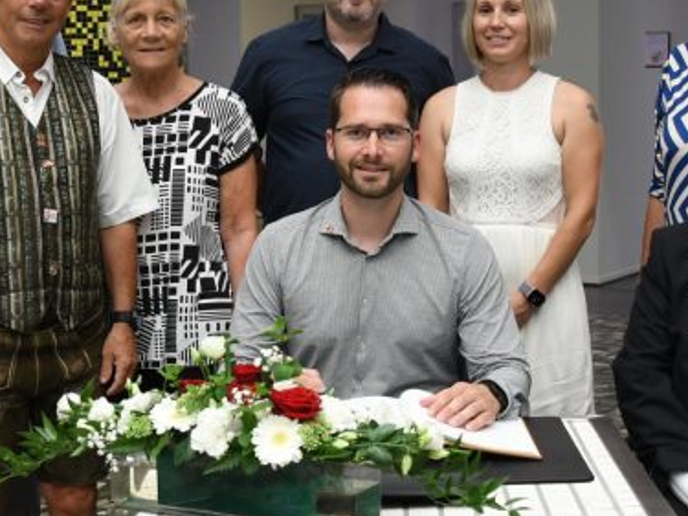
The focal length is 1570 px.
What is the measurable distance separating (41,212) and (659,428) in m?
1.39

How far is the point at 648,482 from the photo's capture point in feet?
8.65

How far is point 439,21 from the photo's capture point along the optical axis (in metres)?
16.8

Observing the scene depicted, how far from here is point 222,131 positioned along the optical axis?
12.4ft

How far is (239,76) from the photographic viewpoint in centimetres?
412

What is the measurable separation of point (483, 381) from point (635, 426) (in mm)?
341

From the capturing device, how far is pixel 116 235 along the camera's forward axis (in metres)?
3.60

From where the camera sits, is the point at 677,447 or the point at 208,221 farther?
the point at 208,221

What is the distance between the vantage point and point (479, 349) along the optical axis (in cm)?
310

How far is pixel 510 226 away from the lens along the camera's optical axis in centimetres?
375

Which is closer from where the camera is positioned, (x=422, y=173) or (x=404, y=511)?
(x=404, y=511)

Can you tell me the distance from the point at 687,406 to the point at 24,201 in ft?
4.79

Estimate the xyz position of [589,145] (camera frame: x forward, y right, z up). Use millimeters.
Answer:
(3719, 578, 264)

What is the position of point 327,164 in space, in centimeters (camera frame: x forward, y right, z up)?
(390, -4, 23)

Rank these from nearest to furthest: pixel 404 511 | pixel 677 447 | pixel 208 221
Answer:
pixel 404 511 → pixel 677 447 → pixel 208 221

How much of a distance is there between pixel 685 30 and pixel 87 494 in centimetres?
1292

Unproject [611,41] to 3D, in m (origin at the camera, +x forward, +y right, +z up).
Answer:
(11.72, 1.99, 1.61)

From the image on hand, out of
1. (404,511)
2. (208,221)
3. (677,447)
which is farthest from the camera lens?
(208,221)

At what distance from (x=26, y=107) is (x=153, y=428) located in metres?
1.24

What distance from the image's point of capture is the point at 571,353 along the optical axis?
148 inches

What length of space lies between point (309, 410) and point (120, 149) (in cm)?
139

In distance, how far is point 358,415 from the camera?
248 centimetres

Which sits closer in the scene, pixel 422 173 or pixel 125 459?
pixel 125 459
